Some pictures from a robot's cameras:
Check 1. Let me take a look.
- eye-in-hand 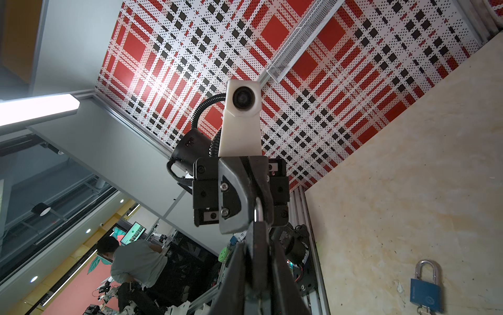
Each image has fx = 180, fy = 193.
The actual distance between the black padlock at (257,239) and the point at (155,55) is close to 0.784 m.
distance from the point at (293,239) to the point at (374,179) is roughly 0.286 m
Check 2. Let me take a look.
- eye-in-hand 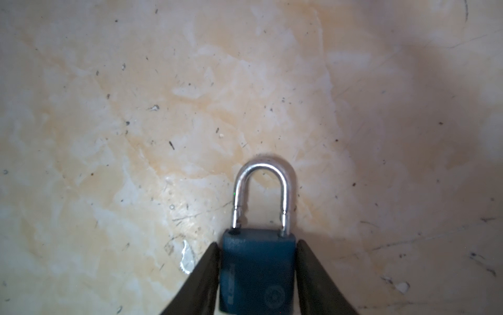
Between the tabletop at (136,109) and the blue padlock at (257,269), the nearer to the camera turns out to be the blue padlock.
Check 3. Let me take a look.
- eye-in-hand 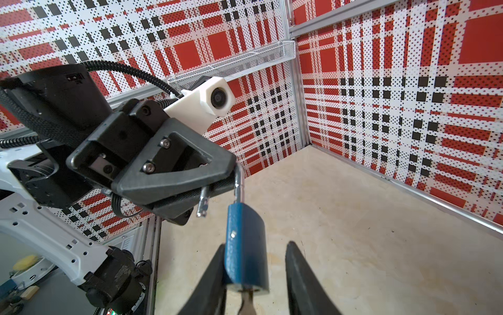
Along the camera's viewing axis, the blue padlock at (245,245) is 0.081 m out.
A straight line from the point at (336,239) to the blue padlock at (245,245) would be 0.442 m long.
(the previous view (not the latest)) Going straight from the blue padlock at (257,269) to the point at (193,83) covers 0.101 m.
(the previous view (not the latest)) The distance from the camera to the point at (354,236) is 0.098 m.
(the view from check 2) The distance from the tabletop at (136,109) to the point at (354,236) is 0.143 m.
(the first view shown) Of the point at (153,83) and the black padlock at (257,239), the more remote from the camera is the point at (153,83).
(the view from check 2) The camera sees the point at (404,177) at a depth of 0.098 m.
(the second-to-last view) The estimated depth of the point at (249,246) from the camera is 0.085 m.
